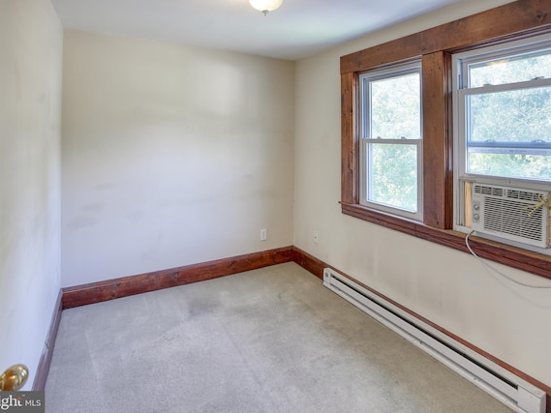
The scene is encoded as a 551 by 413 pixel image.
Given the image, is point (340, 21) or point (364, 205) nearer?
point (340, 21)

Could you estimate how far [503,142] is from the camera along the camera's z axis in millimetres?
2132

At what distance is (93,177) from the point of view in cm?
323

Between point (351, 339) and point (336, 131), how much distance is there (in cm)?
192

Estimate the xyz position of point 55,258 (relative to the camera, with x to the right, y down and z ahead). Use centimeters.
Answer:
(-172, 41, 291)

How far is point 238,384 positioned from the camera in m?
2.20

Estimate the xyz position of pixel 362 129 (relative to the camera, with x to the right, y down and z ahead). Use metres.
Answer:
(0.78, -0.69, 3.20)

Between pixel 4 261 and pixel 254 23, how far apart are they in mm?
2298

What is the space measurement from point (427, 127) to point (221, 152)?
2085 mm

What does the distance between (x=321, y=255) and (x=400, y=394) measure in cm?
188

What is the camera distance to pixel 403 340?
2.61m

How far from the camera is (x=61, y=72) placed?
2982 millimetres

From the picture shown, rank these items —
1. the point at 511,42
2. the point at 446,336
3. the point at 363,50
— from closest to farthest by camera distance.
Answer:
the point at 511,42 → the point at 446,336 → the point at 363,50

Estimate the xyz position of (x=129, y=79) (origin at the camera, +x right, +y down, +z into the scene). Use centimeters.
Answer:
(-130, -113, 329)

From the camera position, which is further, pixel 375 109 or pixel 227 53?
pixel 227 53

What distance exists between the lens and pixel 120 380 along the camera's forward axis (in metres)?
2.25

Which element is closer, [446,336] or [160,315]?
[446,336]

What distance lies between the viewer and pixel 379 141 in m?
3.05

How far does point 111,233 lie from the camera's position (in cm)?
337

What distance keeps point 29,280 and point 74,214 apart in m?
1.37

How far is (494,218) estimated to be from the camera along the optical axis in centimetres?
212

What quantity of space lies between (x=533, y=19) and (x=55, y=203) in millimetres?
3365

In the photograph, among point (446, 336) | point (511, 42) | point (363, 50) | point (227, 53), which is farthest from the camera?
point (227, 53)
